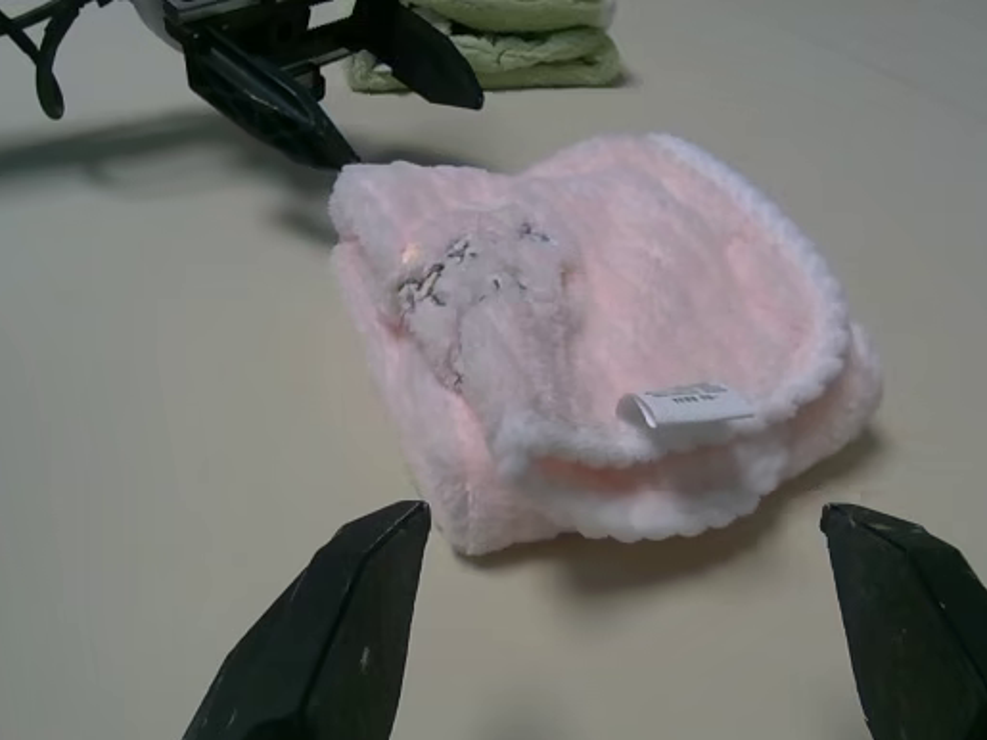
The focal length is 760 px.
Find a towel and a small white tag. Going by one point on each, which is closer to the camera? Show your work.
Towel: at (564, 305), depth ≈ 20.8 cm
Small white tag: at (696, 403), depth ≈ 18.1 cm
Depths: 18.1 < 20.8
Closer: small white tag
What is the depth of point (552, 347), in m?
0.194
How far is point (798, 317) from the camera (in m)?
0.218
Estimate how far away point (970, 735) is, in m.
0.080
